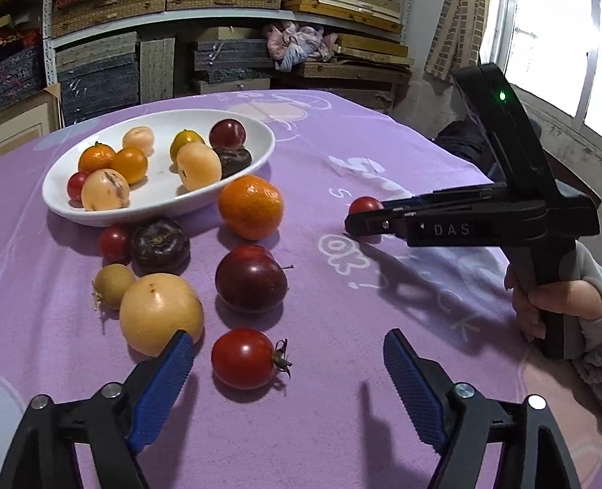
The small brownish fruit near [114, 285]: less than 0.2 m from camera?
yes
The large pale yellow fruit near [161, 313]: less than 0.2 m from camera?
yes
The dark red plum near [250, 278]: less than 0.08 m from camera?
no
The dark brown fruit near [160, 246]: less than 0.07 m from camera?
no
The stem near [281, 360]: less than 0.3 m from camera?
yes
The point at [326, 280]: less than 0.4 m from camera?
yes
